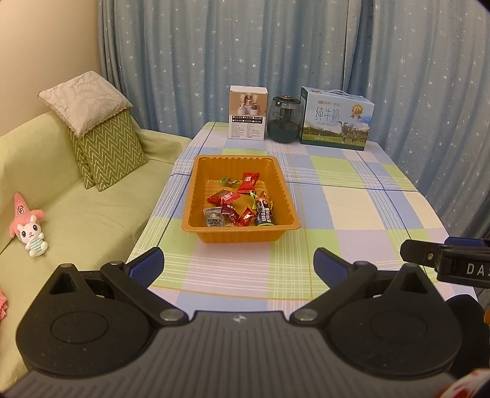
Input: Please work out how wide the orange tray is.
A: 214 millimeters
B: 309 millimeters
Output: A
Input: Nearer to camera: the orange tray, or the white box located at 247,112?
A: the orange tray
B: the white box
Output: A
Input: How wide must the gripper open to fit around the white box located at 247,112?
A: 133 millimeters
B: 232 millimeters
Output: A
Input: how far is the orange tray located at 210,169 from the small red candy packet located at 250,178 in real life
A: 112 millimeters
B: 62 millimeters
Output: A
